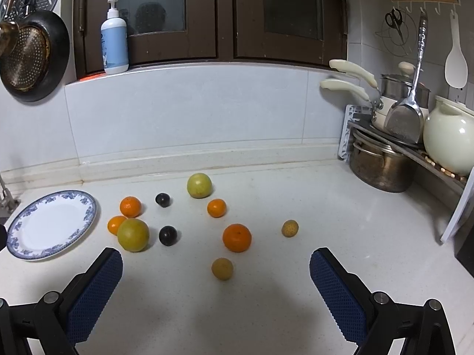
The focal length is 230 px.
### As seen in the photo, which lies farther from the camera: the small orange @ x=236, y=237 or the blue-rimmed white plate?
The blue-rimmed white plate

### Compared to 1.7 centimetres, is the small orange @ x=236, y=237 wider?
Yes

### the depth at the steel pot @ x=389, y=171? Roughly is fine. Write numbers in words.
Forty-one centimetres

